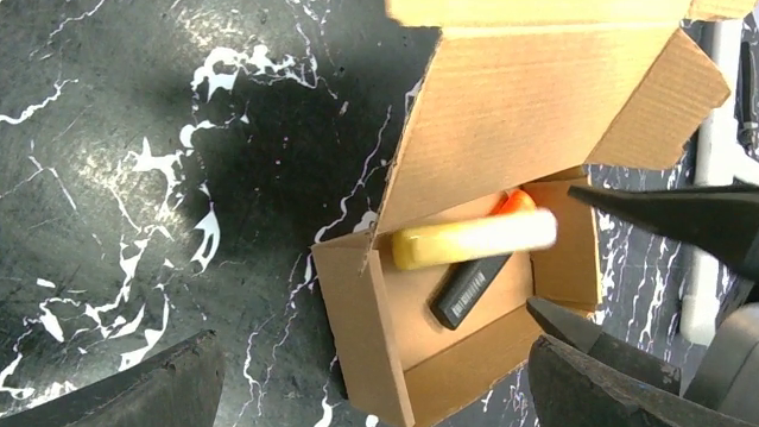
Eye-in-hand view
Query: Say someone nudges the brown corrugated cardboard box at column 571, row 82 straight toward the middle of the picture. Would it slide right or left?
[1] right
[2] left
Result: [2] left
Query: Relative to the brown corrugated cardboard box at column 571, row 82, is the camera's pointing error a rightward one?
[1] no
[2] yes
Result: [1] no
